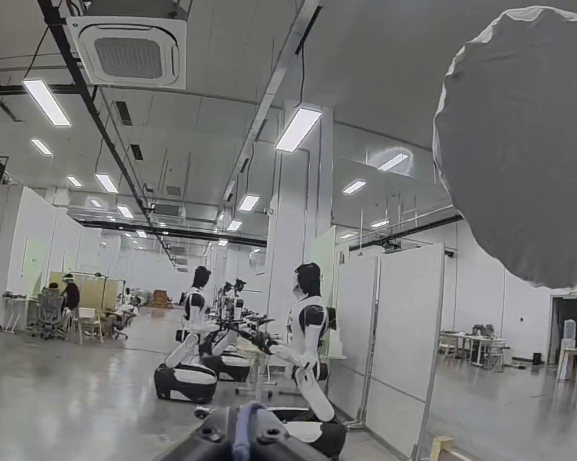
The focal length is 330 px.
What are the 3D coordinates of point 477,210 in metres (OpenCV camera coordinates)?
(0.645, -0.082, 1.045)

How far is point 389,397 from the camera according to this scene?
2.719 m

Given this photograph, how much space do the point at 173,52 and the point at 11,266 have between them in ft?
19.349

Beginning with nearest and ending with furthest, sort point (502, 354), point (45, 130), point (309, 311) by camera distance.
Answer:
point (309, 311)
point (45, 130)
point (502, 354)

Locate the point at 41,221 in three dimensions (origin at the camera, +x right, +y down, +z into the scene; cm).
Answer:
(-580.0, -38.3, 650.6)

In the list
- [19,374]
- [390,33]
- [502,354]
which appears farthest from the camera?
[502,354]

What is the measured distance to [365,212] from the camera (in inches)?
411.89

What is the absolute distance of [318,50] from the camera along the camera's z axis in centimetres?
509.4

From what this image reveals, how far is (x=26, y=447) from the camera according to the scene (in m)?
1.509

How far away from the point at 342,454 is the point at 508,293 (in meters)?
9.878

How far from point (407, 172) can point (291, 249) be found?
13.358ft

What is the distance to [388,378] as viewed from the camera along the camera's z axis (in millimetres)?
2801

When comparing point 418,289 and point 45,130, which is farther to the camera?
point 45,130

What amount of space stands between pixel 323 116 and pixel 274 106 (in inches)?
41.50

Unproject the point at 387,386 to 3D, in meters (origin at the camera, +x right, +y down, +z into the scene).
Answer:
(0.955, 1.396, 2.801)

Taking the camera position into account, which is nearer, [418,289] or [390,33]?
[418,289]

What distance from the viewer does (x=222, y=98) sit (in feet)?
21.800

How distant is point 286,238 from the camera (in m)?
6.325

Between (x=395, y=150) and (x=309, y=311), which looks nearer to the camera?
(x=309, y=311)

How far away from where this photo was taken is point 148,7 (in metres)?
2.267

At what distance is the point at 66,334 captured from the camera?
5670 mm

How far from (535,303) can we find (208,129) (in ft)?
34.511

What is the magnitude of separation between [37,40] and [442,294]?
21.976 ft
